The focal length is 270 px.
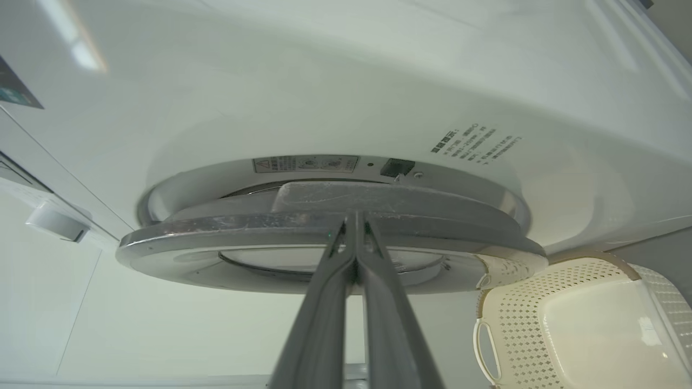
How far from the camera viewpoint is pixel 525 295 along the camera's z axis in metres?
0.479

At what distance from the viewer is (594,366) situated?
0.398 metres

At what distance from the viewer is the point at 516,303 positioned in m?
0.477

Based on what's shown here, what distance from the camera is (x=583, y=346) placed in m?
0.422
